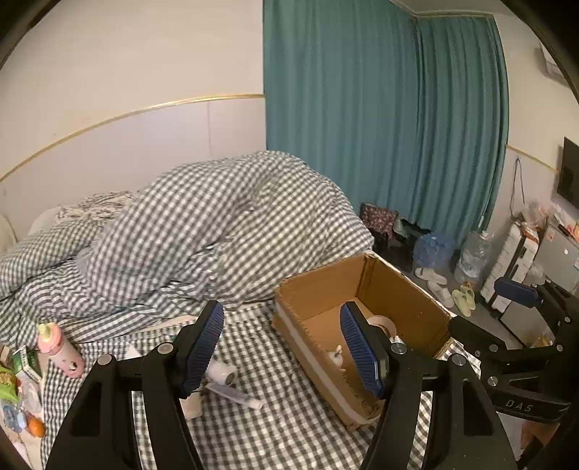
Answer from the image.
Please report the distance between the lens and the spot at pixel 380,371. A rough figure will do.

The spot at pixel 380,371 is at a depth of 7 centimetres.

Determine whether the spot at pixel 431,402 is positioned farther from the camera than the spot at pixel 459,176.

nope

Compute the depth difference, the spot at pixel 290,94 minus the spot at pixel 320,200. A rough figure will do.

The extra depth of the spot at pixel 290,94 over the spot at pixel 320,200 is 56 centimetres.

